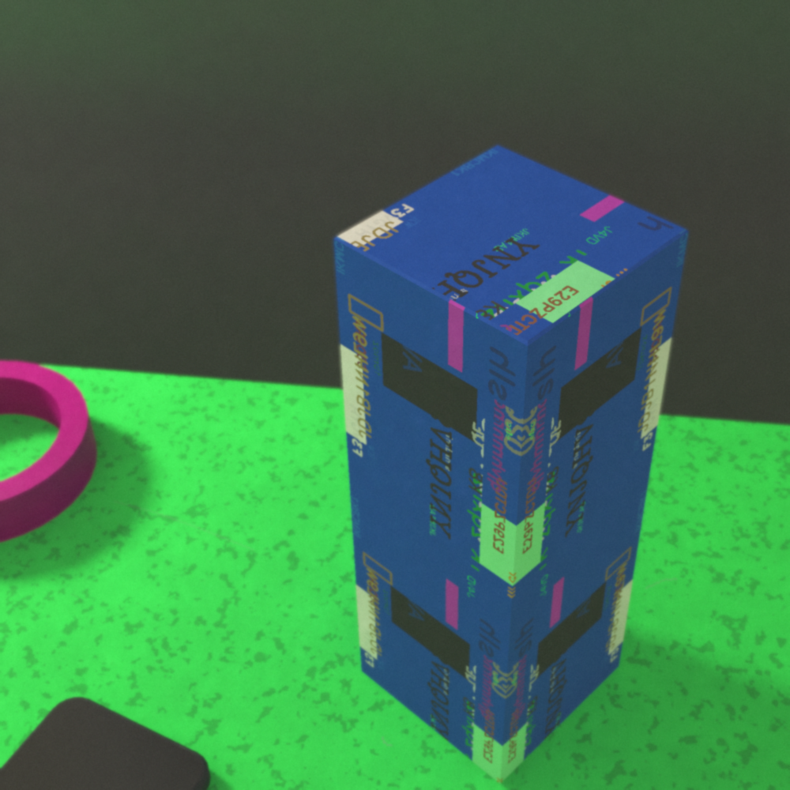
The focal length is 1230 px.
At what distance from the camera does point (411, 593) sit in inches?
16.77

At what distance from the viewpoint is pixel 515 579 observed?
37.6 cm

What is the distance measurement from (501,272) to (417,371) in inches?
1.56

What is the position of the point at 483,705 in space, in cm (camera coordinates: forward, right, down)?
(42.9, 3.1, 10.8)

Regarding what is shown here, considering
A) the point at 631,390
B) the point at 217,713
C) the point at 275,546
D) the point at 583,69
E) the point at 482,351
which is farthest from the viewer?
the point at 583,69

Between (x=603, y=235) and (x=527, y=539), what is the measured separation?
0.092 m

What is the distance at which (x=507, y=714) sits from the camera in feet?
1.387

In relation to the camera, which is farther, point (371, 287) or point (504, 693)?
point (504, 693)

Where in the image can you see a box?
[501, 441]

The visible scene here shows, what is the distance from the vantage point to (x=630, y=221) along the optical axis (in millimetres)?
356

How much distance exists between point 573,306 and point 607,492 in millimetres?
92

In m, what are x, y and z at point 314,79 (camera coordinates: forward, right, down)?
(0.748, -0.049, -0.191)

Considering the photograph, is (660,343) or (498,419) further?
(660,343)

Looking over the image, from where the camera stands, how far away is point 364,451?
40.1 cm

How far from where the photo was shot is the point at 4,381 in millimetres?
595

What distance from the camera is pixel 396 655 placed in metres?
0.458

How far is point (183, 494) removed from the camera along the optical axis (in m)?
0.565

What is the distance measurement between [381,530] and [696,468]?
20.9 cm
